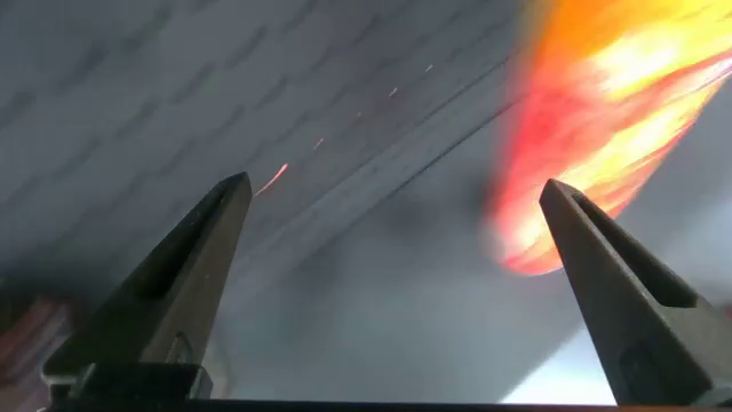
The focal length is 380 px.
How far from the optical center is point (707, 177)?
261 mm

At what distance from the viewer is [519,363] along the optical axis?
0.22 metres

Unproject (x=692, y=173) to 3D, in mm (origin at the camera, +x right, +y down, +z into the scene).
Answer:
(233, -27, 264)

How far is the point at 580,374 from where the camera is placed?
21.7cm

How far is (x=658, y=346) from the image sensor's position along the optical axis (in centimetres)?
7.5

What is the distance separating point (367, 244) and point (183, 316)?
188 mm

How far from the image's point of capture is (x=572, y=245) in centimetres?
10.7

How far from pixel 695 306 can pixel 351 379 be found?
18.8cm

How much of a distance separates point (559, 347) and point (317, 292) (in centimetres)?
15.4

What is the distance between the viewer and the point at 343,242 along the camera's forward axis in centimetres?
26.8

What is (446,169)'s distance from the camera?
28.3cm

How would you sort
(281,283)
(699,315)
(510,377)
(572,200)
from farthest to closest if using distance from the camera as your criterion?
(281,283), (510,377), (572,200), (699,315)

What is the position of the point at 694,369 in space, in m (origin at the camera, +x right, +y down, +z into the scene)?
(0.059, 0.028, 0.066)

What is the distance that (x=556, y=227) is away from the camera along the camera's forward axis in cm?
11.8

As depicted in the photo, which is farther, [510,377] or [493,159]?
[493,159]

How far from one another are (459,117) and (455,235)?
0.08 m

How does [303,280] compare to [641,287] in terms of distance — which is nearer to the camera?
[641,287]
